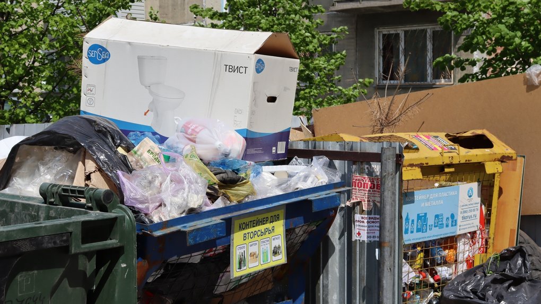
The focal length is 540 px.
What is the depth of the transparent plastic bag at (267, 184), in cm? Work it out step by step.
Edge pixels: (247, 200), (288, 178)
Actual size ≈ 23.8 cm
Size in pixels = √((288 − 247)² + (200 − 178)²) = 47 px
Depth = focal length × actual size / size in pixels = 540 × 23.8 / 47 = 273.4 cm
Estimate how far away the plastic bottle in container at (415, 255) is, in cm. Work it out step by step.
Edge pixels: (415, 244), (415, 269)
Actual size ≈ 17.1 cm
Size in pixels = 269 − 244 = 25 px
Depth = focal length × actual size / size in pixels = 540 × 17.1 / 25 = 369.4 cm
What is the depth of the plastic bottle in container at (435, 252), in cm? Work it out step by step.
Edge pixels: (427, 240), (443, 264)
Actual size ≈ 19.8 cm
Size in pixels = √((443 − 427)² + (264 − 240)²) = 29 px
Depth = focal length × actual size / size in pixels = 540 × 19.8 / 29 = 368.7 cm
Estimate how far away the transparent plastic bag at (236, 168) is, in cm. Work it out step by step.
Edge pixels: (212, 161), (258, 175)
Actual size ≈ 24.6 cm
Size in pixels = √((258 − 212)² + (175 − 161)²) = 48 px
Depth = focal length × actual size / size in pixels = 540 × 24.6 / 48 = 276.8 cm
